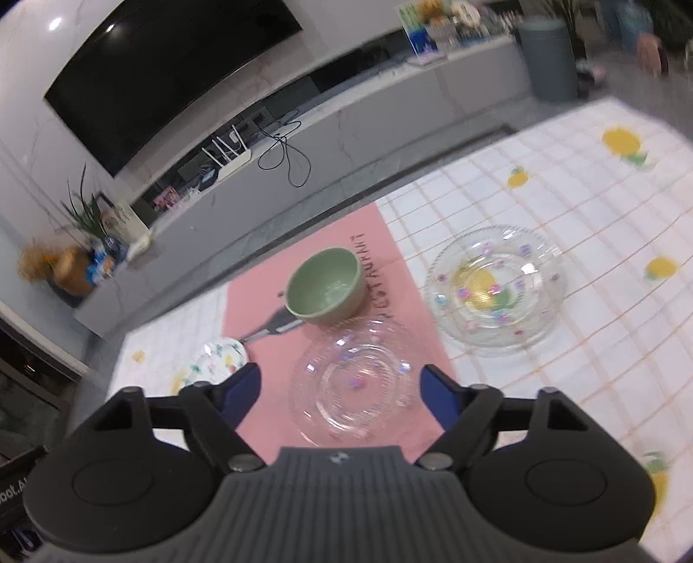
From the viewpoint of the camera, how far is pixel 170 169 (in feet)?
4.860

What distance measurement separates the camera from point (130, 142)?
121.9 centimetres

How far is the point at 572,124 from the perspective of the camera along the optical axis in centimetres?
37.6

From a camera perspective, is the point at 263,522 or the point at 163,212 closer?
the point at 263,522

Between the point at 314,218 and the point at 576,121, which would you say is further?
the point at 314,218

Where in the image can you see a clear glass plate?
(495, 286)

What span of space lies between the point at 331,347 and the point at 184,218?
53.69 inches

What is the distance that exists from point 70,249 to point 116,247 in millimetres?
449

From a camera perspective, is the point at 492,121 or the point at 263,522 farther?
the point at 492,121

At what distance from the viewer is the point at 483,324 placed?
0.287 meters

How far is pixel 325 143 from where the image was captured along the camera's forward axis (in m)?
1.295

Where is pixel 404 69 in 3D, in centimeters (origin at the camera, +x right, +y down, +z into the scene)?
(28.5, -101.6, 120.3)

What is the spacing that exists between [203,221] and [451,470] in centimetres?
160.0

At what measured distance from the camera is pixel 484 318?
0.951 feet

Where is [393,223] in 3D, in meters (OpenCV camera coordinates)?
(0.072, -0.096, 0.438)

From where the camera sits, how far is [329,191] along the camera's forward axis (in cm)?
141.2

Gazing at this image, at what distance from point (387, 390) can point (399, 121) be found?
1294mm

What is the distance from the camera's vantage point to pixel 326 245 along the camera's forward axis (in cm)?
48.1
